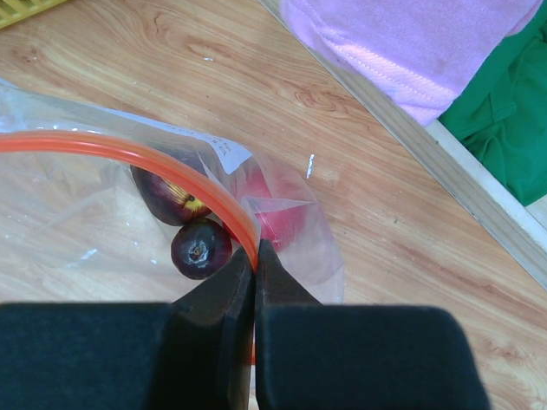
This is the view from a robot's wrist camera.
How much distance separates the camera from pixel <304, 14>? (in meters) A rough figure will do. 0.16 m
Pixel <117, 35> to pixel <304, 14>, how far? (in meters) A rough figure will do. 0.27 m
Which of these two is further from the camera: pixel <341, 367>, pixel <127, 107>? Pixel <127, 107>
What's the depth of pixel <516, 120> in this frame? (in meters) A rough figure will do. 0.33 m
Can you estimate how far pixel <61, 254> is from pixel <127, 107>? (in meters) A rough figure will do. 0.16 m
